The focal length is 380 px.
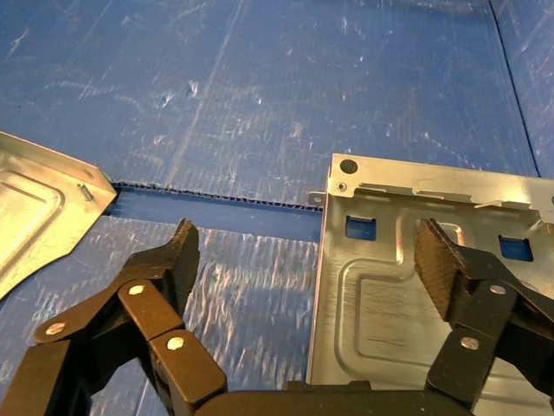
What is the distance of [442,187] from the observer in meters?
0.19

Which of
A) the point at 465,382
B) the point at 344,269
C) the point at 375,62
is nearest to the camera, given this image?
the point at 465,382

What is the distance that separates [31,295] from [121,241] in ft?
0.15

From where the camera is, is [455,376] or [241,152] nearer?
[455,376]

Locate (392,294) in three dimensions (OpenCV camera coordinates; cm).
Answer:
(5.5, 4.1, 17.9)

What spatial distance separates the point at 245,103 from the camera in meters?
0.25

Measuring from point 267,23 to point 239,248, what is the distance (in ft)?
0.65

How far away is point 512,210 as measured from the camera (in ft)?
0.64

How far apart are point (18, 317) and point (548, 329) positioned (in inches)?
8.13

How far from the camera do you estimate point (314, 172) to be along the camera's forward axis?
0.22 m

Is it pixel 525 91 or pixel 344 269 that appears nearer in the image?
pixel 344 269

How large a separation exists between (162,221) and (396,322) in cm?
13.0

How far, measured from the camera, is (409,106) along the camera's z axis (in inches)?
10.11

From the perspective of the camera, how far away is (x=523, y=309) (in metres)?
0.10

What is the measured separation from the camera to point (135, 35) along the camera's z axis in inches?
11.33

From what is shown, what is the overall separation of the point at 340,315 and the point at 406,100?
162mm

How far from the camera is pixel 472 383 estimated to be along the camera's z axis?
0.230 ft

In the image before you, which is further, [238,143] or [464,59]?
[464,59]

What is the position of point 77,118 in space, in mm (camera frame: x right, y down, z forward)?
(-127, -57, 241)

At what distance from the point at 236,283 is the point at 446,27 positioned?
27.0cm

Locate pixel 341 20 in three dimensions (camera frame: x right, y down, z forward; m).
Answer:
(0.052, -0.152, 0.305)

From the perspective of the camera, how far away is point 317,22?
304 mm

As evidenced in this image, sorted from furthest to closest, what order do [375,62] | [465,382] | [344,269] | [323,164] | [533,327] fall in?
[375,62]
[323,164]
[344,269]
[533,327]
[465,382]
